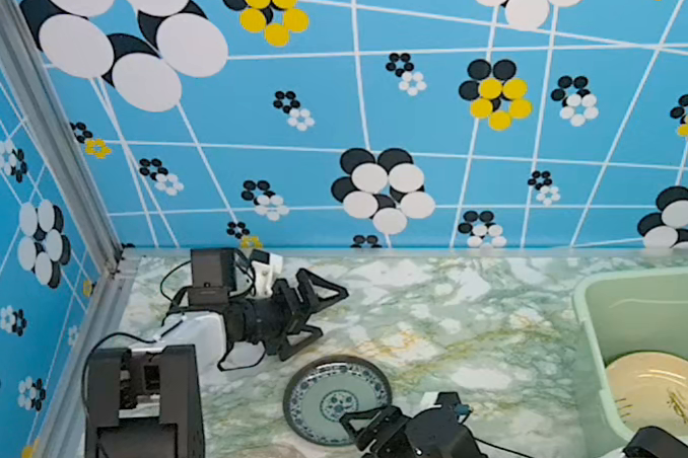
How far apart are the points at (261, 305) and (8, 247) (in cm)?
34.5
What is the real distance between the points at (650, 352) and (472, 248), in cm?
37.8
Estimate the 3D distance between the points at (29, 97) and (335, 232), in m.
0.474
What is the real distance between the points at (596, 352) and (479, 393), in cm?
23.5
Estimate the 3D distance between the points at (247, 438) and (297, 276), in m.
0.232
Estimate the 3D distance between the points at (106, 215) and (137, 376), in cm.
60.8
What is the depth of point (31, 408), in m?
1.047
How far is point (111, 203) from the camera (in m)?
1.195
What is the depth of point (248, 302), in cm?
99.2
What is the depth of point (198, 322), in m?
0.822
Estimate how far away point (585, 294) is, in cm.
92.1
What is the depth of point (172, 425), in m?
0.658
